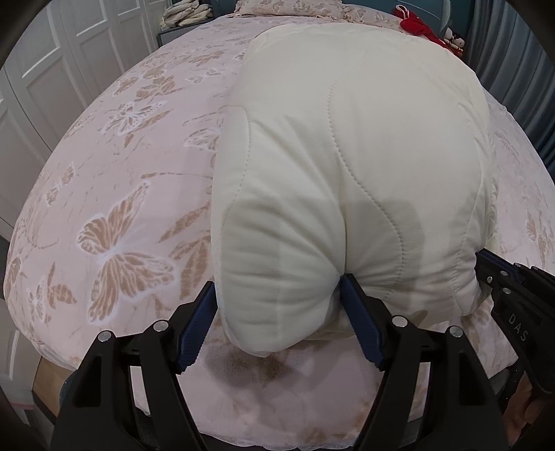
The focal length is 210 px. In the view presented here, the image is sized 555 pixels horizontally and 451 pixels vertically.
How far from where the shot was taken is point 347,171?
3.47 inches

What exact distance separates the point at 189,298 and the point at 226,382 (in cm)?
6.4

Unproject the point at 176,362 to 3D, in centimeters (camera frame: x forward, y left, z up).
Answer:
(5.7, 3.5, -4.8)

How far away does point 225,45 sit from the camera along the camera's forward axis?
1.383ft

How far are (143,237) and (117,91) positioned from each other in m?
0.441

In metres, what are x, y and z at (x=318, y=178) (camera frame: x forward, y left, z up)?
(0.088, -0.017, 0.020)

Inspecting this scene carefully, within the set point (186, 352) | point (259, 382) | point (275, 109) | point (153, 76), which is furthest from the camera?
point (153, 76)

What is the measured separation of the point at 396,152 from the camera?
81mm

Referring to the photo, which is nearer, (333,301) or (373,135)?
(373,135)

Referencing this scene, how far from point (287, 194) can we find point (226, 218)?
2.7 centimetres

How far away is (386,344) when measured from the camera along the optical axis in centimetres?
6.4

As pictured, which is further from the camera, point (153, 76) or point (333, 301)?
point (153, 76)

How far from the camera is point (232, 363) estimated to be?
0.117 meters

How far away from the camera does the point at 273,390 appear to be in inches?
4.30

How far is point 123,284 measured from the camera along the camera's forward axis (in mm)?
136

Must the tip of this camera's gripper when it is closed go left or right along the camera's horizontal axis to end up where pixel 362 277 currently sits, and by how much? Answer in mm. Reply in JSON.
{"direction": "right", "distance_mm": 47}

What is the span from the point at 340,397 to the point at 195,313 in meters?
0.114

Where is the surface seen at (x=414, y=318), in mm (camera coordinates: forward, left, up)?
(105, -86, -59)

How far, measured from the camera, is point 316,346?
4.83 inches

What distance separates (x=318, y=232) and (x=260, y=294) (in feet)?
0.118

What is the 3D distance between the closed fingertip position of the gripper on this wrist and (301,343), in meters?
0.046

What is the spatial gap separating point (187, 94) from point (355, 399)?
418 mm

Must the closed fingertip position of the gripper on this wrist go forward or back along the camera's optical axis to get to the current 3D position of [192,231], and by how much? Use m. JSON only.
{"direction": "forward", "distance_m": 0.029}

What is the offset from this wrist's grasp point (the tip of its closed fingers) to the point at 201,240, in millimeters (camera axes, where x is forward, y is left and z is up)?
(26, 58, 23)

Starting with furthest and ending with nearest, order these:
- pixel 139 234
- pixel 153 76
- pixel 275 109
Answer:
pixel 153 76, pixel 139 234, pixel 275 109

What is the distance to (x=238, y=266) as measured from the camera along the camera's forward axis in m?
0.087
